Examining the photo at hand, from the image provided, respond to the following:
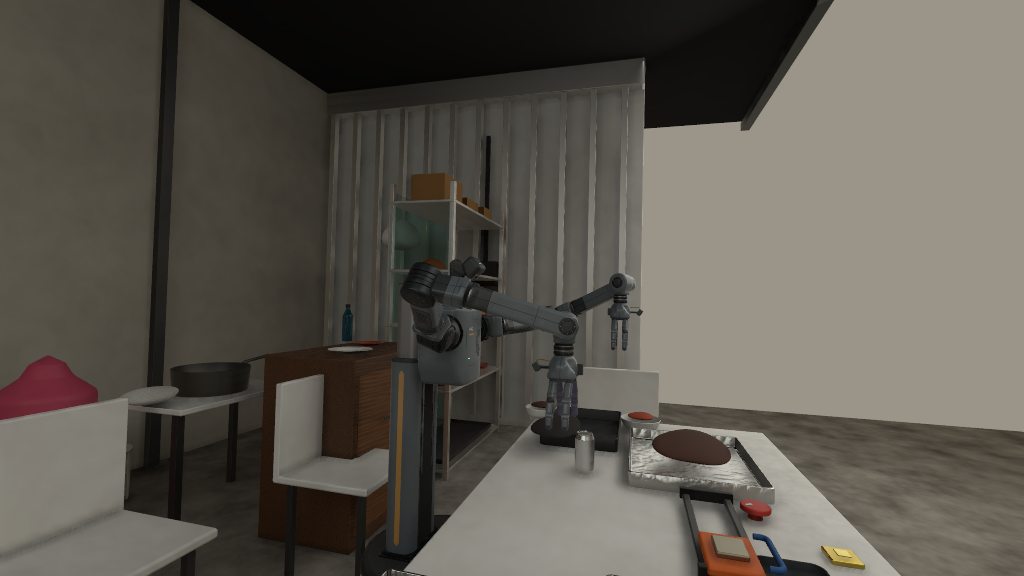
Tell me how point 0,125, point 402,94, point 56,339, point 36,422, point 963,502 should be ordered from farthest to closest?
point 402,94
point 963,502
point 56,339
point 0,125
point 36,422

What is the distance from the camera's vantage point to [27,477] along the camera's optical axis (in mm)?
1399

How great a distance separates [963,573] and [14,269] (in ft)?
17.172

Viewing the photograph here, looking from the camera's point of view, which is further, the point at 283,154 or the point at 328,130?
the point at 328,130

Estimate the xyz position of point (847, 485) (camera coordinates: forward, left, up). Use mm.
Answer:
(3229, -2398, -1412)

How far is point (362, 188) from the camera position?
5079 millimetres

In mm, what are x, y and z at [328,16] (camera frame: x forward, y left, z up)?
(3697, 1502, 2222)

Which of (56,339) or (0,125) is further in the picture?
(56,339)

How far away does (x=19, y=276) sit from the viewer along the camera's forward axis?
2.586m

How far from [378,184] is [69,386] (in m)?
3.299

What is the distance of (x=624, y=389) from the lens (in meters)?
2.668

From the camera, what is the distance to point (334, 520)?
2.230 metres

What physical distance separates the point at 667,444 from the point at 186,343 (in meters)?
3.717

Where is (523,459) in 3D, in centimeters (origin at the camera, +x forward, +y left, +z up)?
(149.8, -3.8, -56.9)

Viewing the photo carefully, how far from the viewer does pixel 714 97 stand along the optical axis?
4976mm

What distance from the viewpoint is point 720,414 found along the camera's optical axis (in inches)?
205.93

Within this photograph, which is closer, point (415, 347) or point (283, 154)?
point (415, 347)

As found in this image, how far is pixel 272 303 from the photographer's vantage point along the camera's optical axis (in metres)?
4.387

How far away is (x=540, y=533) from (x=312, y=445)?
1.580 m

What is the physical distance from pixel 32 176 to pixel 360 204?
106.06 inches

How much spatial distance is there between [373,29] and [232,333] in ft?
9.516

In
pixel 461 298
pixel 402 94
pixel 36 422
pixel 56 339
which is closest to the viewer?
pixel 461 298

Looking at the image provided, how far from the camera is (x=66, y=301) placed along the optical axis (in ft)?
9.189
